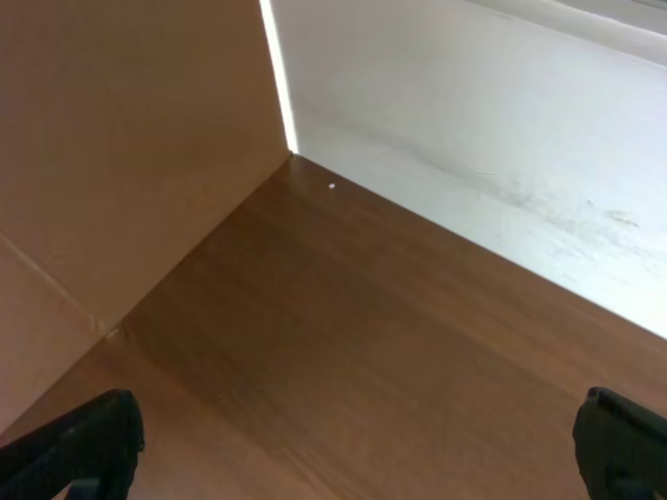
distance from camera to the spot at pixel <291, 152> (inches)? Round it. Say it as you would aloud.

thirty-three inches

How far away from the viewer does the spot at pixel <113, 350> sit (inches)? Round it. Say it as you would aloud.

twenty-five inches

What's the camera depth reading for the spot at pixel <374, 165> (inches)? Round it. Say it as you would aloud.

twenty-nine inches

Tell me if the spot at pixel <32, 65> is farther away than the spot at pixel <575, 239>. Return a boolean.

false

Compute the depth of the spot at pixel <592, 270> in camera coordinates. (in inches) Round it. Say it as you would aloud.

twenty-four inches

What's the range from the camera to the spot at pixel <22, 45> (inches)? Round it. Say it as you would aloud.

seventeen inches

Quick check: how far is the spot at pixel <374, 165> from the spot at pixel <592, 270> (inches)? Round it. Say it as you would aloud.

fourteen inches

